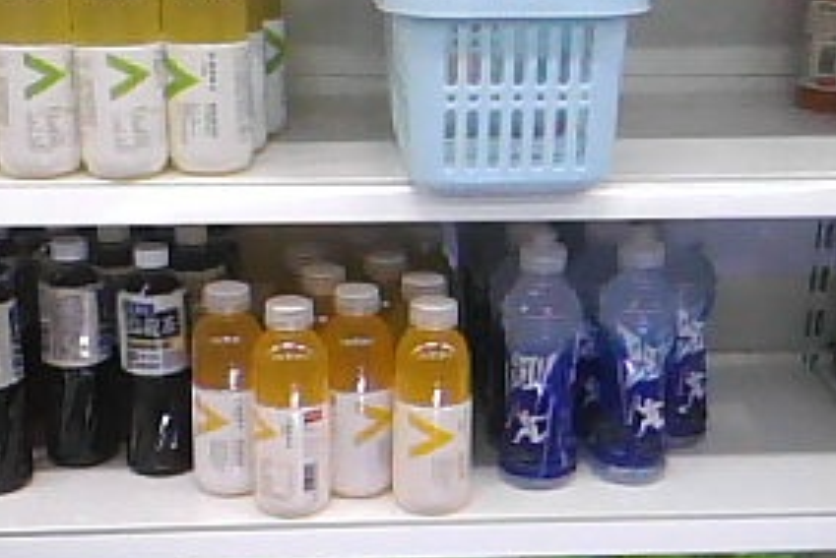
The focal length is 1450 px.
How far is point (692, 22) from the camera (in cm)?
138.5
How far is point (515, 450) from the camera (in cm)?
118.1
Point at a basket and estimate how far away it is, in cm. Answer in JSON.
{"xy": [506, 42], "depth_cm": 96.6}
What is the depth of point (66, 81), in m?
1.020
